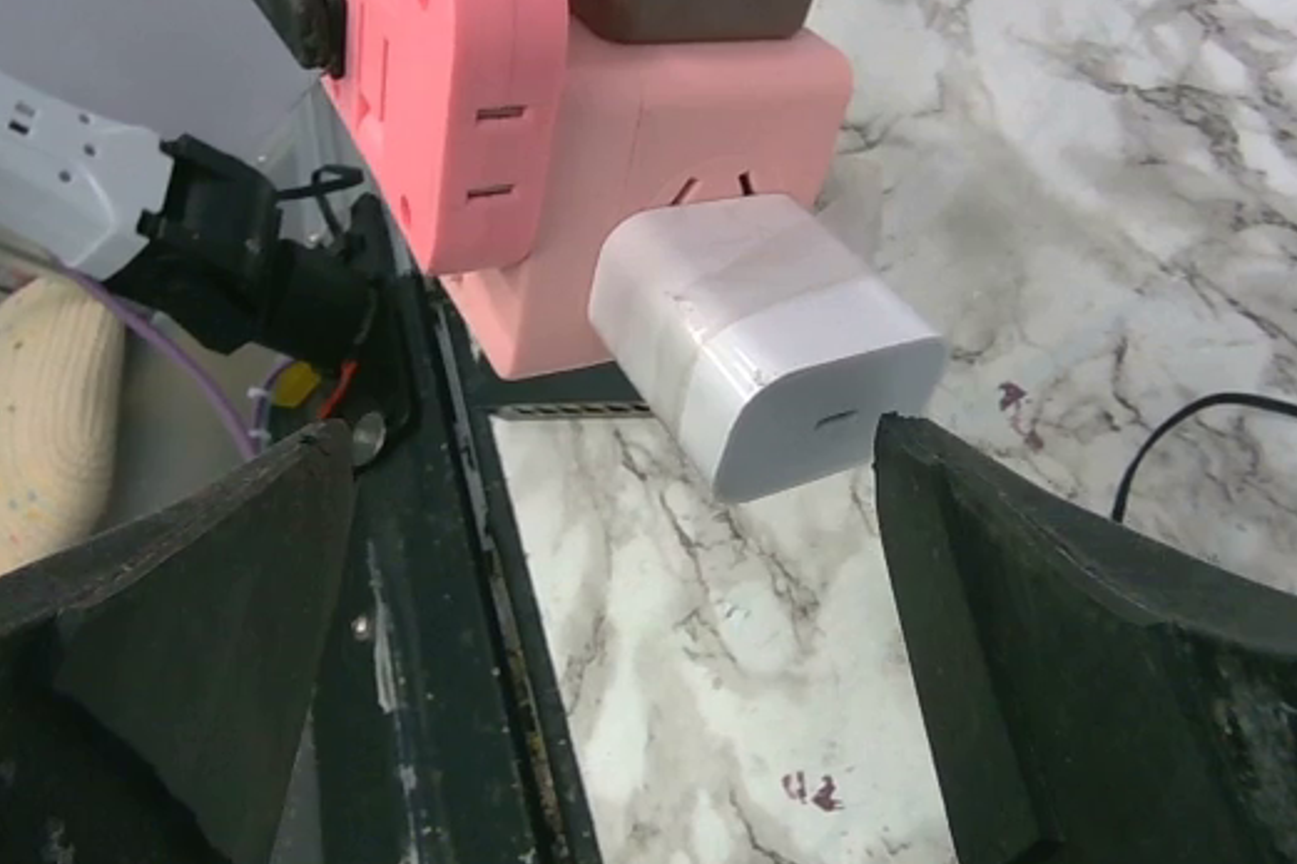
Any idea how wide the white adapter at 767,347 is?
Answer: I'd estimate 4 cm.
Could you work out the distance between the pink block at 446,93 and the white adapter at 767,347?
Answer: Somewhere around 5 cm.
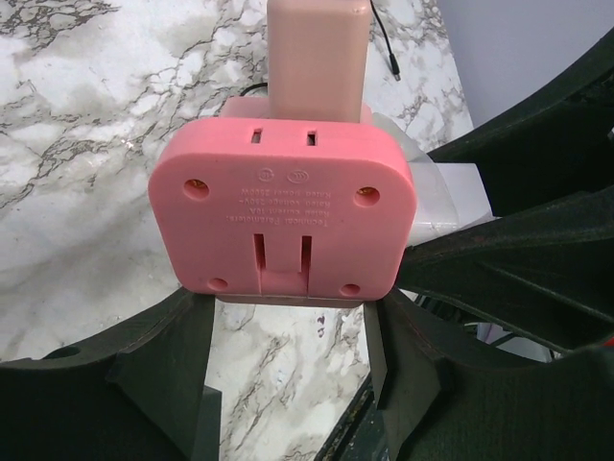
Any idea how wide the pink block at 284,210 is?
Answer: I'd estimate 6 cm.
